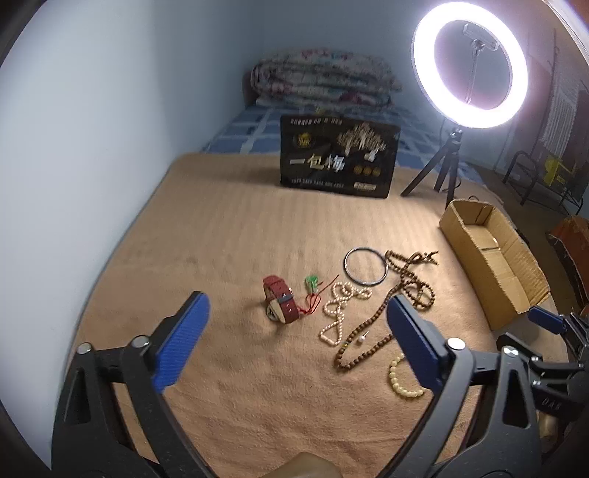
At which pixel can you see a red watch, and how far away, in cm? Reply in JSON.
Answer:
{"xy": [281, 303], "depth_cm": 23.8}

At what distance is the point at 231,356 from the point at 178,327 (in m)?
0.195

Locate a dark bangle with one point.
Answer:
(365,266)

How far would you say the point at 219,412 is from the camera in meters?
0.182

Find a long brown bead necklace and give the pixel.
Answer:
(389,298)

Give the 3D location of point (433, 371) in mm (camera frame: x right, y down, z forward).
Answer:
(49, 50, 58)

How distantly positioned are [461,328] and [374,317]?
0.150 m

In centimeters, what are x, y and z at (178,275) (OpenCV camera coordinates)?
(-17.6, 6.6, 30.7)

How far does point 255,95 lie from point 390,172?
101.9 cm

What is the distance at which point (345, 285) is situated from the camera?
30.7 cm

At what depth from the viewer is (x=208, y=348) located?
237 millimetres

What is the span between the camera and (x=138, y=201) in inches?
15.93

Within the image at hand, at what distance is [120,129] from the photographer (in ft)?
0.995

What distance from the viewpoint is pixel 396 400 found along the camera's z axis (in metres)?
0.191

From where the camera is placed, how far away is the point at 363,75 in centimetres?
85.5

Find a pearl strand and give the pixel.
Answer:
(337, 313)

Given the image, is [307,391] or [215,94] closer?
[307,391]

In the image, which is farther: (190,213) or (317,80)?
(317,80)

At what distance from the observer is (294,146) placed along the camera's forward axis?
16.71 inches

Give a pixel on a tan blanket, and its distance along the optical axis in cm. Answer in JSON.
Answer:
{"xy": [228, 235], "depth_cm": 36.9}

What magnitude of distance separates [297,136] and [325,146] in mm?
60

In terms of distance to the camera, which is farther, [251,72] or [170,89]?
[251,72]
